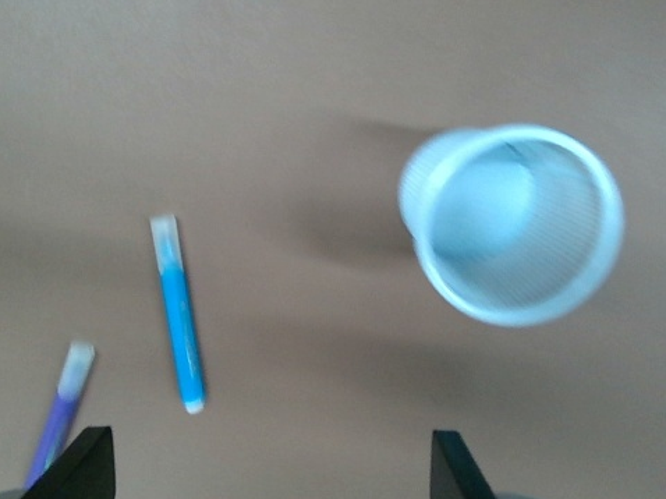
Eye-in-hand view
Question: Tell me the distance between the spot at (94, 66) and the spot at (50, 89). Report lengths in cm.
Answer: 3.1 cm

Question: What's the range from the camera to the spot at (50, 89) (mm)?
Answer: 319 mm

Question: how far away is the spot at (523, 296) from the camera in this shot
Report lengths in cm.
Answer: 27.2 cm

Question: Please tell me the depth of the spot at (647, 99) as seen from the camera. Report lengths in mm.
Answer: 325 mm

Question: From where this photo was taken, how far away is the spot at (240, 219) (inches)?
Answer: 13.4 in

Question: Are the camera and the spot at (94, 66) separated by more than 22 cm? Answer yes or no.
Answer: yes

